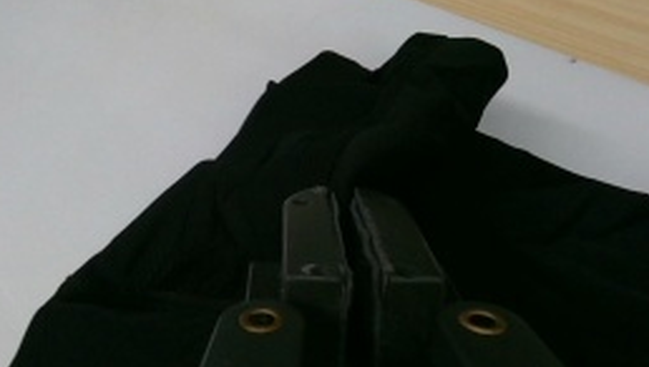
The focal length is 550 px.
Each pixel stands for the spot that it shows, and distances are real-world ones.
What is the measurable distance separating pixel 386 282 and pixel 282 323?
0.054ft

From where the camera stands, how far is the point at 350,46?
0.229 meters

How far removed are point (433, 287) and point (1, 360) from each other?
0.167 meters

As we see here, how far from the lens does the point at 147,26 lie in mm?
253

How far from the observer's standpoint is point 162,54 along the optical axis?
242 millimetres

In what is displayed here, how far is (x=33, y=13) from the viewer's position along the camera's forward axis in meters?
0.270

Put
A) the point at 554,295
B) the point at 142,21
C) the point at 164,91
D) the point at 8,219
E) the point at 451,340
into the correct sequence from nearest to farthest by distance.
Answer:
the point at 451,340 → the point at 554,295 → the point at 8,219 → the point at 164,91 → the point at 142,21

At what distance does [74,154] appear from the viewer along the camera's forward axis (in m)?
0.220

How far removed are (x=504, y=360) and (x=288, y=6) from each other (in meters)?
0.211

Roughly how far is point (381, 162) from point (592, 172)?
92mm

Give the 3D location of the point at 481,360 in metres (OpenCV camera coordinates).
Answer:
(0.018, 0.021, 0.065)

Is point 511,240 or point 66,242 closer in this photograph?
point 511,240

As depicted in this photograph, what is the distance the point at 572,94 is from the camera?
0.204 meters

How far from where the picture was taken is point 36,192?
0.699 feet

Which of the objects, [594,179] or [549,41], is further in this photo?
[549,41]

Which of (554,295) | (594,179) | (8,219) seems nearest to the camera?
(554,295)

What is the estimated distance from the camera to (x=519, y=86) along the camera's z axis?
0.208 m

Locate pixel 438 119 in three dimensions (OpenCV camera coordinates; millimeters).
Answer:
(29, -17, 144)

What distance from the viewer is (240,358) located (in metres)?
0.063

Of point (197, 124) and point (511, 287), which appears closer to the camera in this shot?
point (511, 287)

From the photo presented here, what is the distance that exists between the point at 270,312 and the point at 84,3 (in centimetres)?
25.1

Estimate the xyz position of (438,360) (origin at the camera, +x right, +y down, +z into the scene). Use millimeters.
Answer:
(15, 23, 71)

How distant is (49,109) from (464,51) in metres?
0.179
